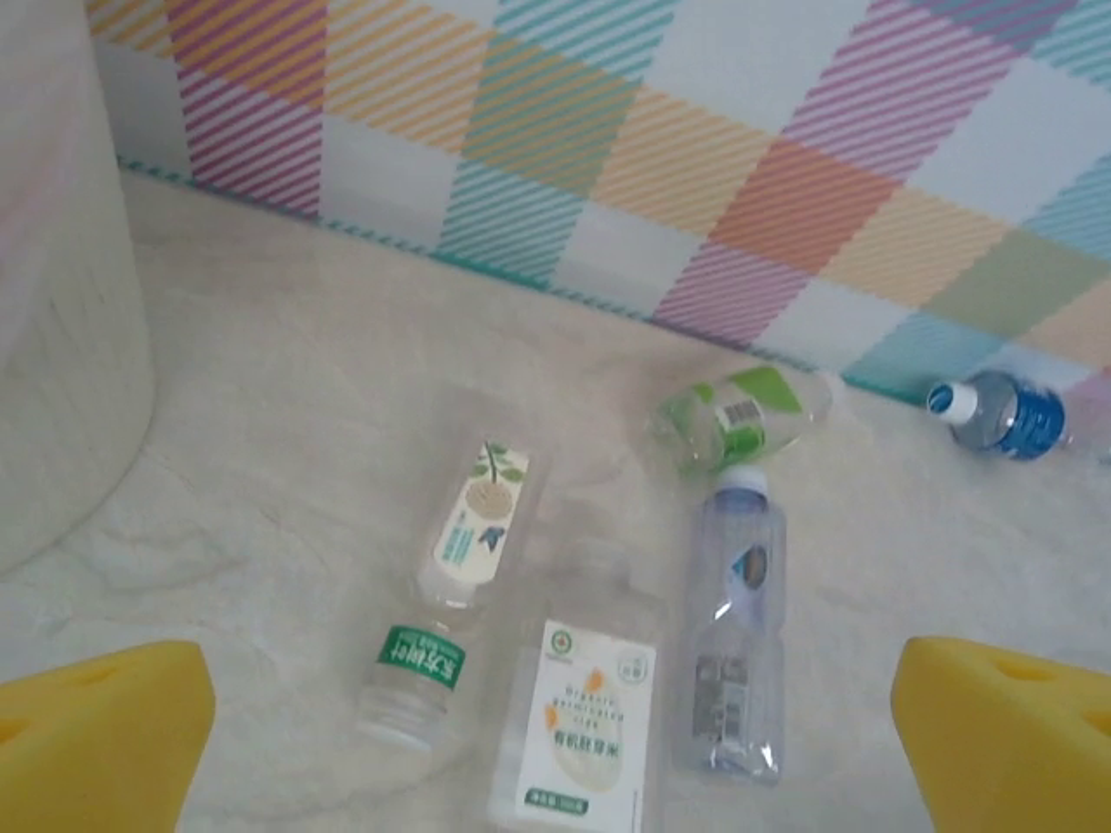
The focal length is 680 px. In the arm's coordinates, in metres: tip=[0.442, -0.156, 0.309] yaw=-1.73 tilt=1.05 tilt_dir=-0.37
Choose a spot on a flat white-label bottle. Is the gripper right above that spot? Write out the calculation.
Flat white-label bottle: at (573, 738)
Going straight down, the gripper lands at: (348, 797)
Gap right in the image ≈ 0.094 m
Gap up in the image ≈ 0.022 m
Image right, in the arm's axes = (cos(yaw), sin(yaw)) = (cos(-1.73), sin(-1.73)) = (-0.159, -0.987)
Image up, in the arm's axes = (-sin(yaw), cos(yaw)) = (0.987, -0.159)
Move = gap right · image right + gap up · image up = 0.094 · (-0.159, -0.987) + 0.022 · (0.987, -0.159) = (0.007, -0.096) m
Target = tip + move = (0.442, -0.156) + (0.007, -0.096) = (0.449, -0.252) m
Distance to move = √(0.007² + (-0.096)²) = 0.096 m
Lined up (within 0.02 m)? 0.096 ≥ 0.02, so no
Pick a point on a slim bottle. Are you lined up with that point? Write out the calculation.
Slim bottle: at (443, 590)
Going straight down, the gripper lands at: (348, 797)
Gap right in the image ≈ 0.028 m
Gap up in the image ≈ 0.085 m
Image right, in the arm's axes = (cos(yaw), sin(yaw)) = (cos(-1.73), sin(-1.73)) = (-0.159, -0.987)
Image up, in the arm's axes = (-sin(yaw), cos(yaw)) = (0.987, -0.159)
Move = gap right · image right + gap up · image up = 0.028 · (-0.159, -0.987) + 0.085 · (0.987, -0.159) = (0.079, -0.041) m
Target = tip + move = (0.442, -0.156) + (0.079, -0.041) = (0.521, -0.197) m
Distance to move = √(0.079² + (-0.041)²) = 0.089 m
Lined up (within 0.02 m)? 0.089 ≥ 0.02, so no
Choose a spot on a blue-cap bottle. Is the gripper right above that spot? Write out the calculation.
Blue-cap bottle: at (733, 642)
Going straight down, the gripper lands at: (348, 797)
Gap right in the image ≈ 0.184 m
Gap up in the image ≈ 0.071 m
Image right, in the arm's axes = (cos(yaw), sin(yaw)) = (cos(-1.73), sin(-1.73)) = (-0.159, -0.987)
Image up, in the arm's axes = (-sin(yaw), cos(yaw)) = (0.987, -0.159)
Move = gap right · image right + gap up · image up = 0.184 · (-0.159, -0.987) + 0.071 · (0.987, -0.159) = (0.041, -0.193) m
Target = tip + move = (0.442, -0.156) + (0.041, -0.193) = (0.483, -0.349) m
Distance to move = √(0.041² + (-0.193)²) = 0.197 m
Lined up (within 0.02 m)? 0.197 ≥ 0.02, so no
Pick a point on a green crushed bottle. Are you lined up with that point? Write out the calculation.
Green crushed bottle: at (738, 417)
Going straight down, the gripper lands at: (348, 797)
Gap right in the image ≈ 0.202 m
Gap up in the image ≈ 0.209 m
Image right, in the arm's axes = (cos(yaw), sin(yaw)) = (cos(-1.73), sin(-1.73)) = (-0.159, -0.987)
Image up, in the arm's axes = (-sin(yaw), cos(yaw)) = (0.987, -0.159)
Move = gap right · image right + gap up · image up = 0.202 · (-0.159, -0.987) + 0.209 · (0.987, -0.159) = (0.174, -0.233) m
Target = tip + move = (0.442, -0.156) + (0.174, -0.233) = (0.616, -0.389) m
Distance to move = √(0.174² + (-0.233)²) = 0.291 m
Lined up (within 0.02 m)? 0.291 ≥ 0.02, so no
